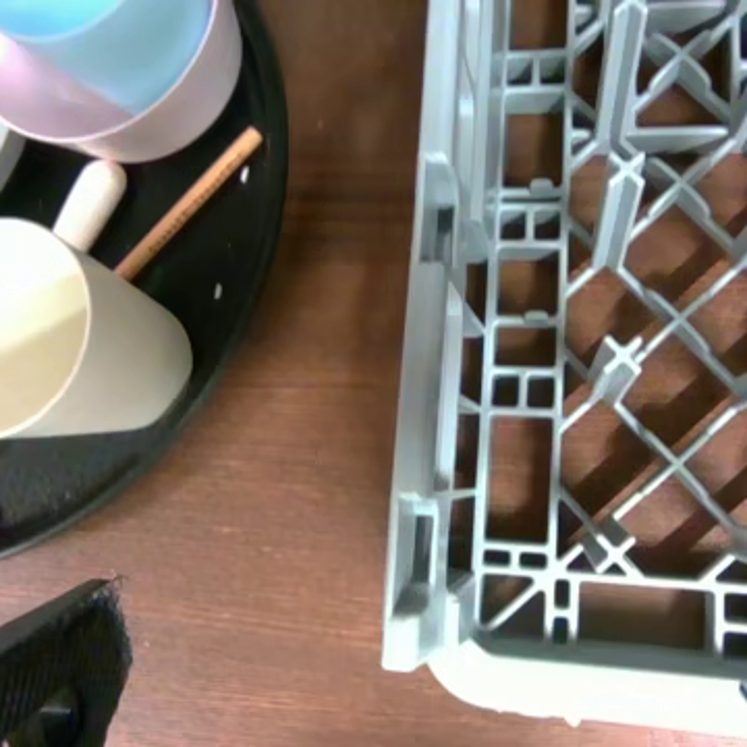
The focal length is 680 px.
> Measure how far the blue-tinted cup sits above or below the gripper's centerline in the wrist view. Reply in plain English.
For the arm to point straight at the blue-tinted cup, its up/down shift in the gripper's own frame is 0.079 m up.
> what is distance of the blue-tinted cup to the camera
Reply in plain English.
In camera coordinates, the blue-tinted cup has a depth of 0.244 m.
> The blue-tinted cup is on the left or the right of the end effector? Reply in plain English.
The side of the gripper that the blue-tinted cup is on is the left.
